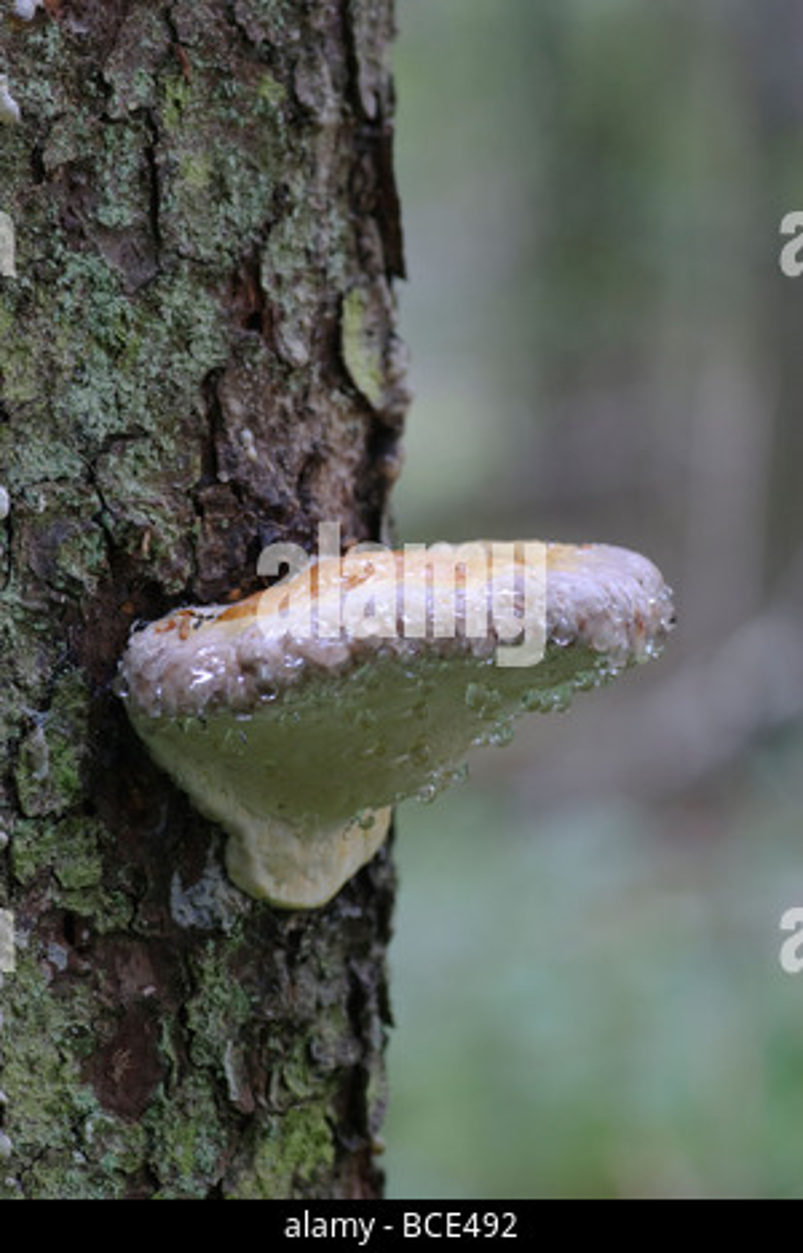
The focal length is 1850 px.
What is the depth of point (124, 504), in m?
0.474
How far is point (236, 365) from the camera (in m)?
0.497
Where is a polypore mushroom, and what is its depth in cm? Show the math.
Position in the image: (373, 689)
Edges: (169, 769), (657, 576)
Size in the image = sqrt((657 - 169)**2 + (769 - 576)**2) = 525 px
Actual size ~ 12.0 cm
Depth = focal length * actual size / size in the image = 1850 * 12.0 / 525 = 42.3 cm
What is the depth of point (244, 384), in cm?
49.9
